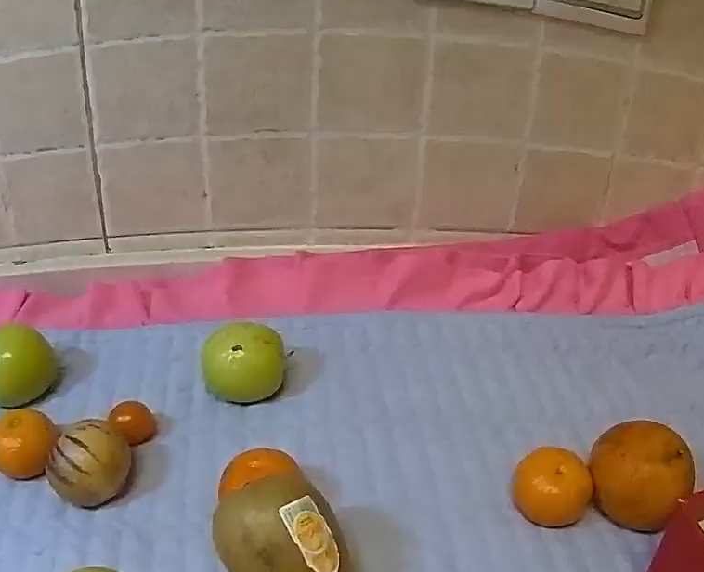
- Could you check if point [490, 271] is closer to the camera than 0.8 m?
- Yes.
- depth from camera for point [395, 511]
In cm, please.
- Around 33.1 cm.
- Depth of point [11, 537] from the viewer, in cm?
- Around 30.1 cm.
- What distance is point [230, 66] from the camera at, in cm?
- Around 45.2 cm.
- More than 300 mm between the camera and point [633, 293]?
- Yes.
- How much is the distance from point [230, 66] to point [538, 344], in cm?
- Around 27.6 cm.
